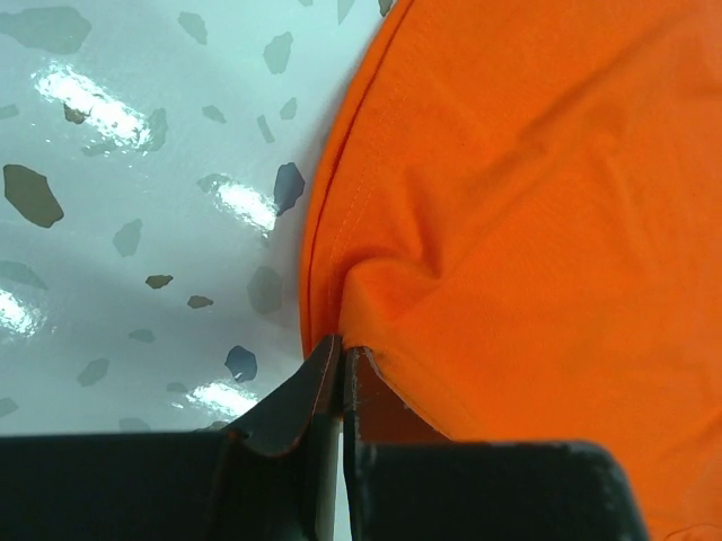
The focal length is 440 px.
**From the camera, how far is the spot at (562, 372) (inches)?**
10

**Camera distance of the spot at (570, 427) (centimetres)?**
28

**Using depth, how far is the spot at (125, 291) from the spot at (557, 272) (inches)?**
9

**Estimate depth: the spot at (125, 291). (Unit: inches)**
6

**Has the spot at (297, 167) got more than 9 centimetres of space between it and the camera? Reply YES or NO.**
YES

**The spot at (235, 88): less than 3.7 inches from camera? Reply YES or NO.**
NO

